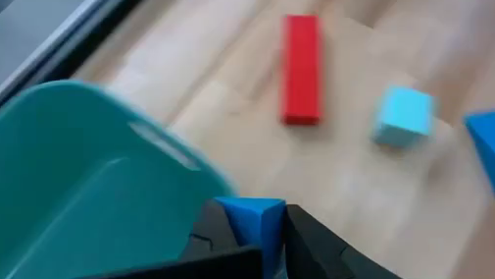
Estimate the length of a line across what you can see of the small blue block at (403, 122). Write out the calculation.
Physical size: about 4.0 cm
Opposite edges: (399, 146), (411, 89)
Size in pixels = sqrt((411 - 399)^2 + (146 - 89)^2) = 58 px
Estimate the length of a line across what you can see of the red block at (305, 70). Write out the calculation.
Physical size: about 2.7 cm
Opposite edges: (283, 70), (319, 70)
Size in pixels = 319 - 283 = 36 px
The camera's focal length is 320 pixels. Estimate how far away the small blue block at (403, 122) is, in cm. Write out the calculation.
Distance = focal length * physical size / size in pixels = 320 * 4.0 / 58 = 22.1 cm
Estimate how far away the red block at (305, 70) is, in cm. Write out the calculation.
Distance = focal length * physical size / size in pixels = 320 * 2.7 / 36 = 24.0 cm
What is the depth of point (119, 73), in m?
0.26
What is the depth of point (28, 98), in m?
0.17
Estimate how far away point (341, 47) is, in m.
0.26
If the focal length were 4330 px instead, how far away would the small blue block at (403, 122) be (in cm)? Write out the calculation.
Distance = focal length * physical size / size in pixels = 4330 * 4.0 / 58 = 298.6 cm
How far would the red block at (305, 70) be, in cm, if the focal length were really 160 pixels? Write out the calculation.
Distance = focal length * physical size / size in pixels = 160 * 2.7 / 36 = 12.0 cm
